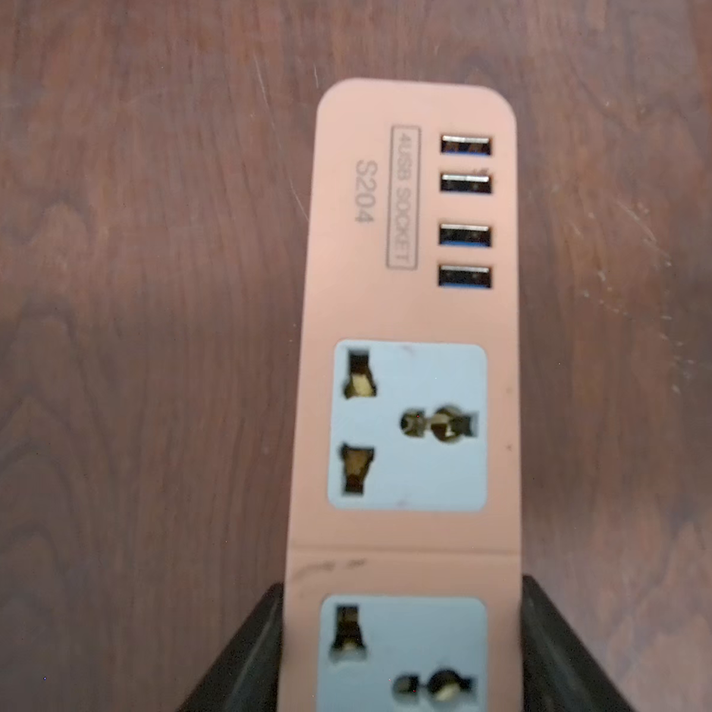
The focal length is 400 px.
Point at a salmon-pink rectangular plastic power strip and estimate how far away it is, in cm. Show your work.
Position in the image: (407, 294)
Edges: (297, 395), (519, 395)
Apparent size = 519 - 297 = 222 px
Physical size: about 4.2 cm
Depth = focal length * physical size / apparent size = 400 * 4.2 / 222 = 7.6 cm
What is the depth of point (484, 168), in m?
0.086
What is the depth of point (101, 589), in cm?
10.6
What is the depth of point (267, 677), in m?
0.063
